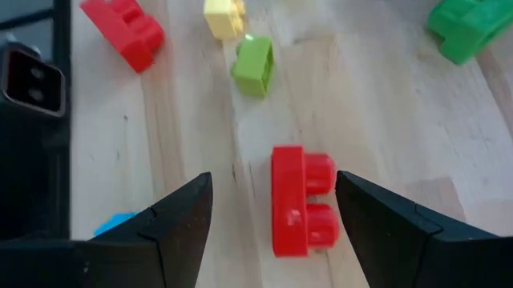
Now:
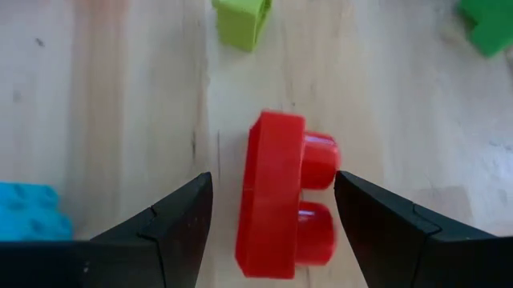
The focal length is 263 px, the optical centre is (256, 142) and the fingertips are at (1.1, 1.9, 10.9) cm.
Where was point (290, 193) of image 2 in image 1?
[299, 200]
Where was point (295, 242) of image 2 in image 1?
[306, 232]
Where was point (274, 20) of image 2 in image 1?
[278, 71]
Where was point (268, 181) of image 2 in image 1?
[283, 194]
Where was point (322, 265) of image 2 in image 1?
[330, 247]
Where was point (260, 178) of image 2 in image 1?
[277, 192]
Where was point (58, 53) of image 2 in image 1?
[137, 123]
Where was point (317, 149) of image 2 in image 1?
[317, 166]
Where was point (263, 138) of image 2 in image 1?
[276, 165]
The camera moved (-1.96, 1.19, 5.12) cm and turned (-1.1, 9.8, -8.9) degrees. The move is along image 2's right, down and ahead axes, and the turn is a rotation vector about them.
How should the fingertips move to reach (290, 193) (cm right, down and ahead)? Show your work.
In image 1: (299, 200)
Lens distortion: small
Without the rotation = (299, 200) rotated by (1.1, -9.8, 8.9) degrees = (245, 197)
Shift in x = 245 - 290 = -45 px
Pixels from centre = 245 - 256 = -11 px
Depth = (focal length * move right - pixels from centre * move ahead) / shift = (263 * (-1.96) - (-11) * 5.12) / (-45) = (-515.48 - (-56.32)) / (-45) = -459.16 / (-45) = 10.2 cm
Right of the camera = (x - centre x) * depth / focal length = (290 - 256) * 10.2 / 263 = 1.3 cm
Down from the camera = (y - centre y) * depth / focal length = (193 - 142) * 10.2 / 263 = 2.0 cm
From the fingertips = (right, down, depth) - fingertips = (1.3, 2.0, 10.2) - (1.1, 1.9, 10.9) = (0.2, 0.1, -0.7) cm
Is that point where the fingertips would close? yes
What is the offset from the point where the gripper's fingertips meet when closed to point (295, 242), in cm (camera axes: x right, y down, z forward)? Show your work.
In image 1: (306, 232)
Lens distortion: small
Without the rotation = (306, 232) rotated by (1.1, -9.8, 8.9) degrees = (247, 228)
Shift in x = 247 - 295 = -48 px
Pixels from centre = 247 - 256 = -9 px
Depth = (focal length * move right - pixels from centre * move ahead) / shift = (263 * (-1.96) - (-9) * 5.12) / (-48) = (-515.48 - (-46.08)) / (-48) = -469.4 / (-48) = 9.8 cm
Right of the camera = (x - centre x) * depth / focal length = (295 - 256) * 9.8 / 263 = 1.5 cm
Down from the camera = (y - centre y) * depth / focal length = (242 - 142) * 9.8 / 263 = 3.7 cm
From the fingertips = (right, down, depth) - fingertips = (1.5, 3.7, 9.8) - (1.1, 1.9, 10.9) = (0.4, 1.8, -1.1) cm
Is that point where the fingertips would close? maybe
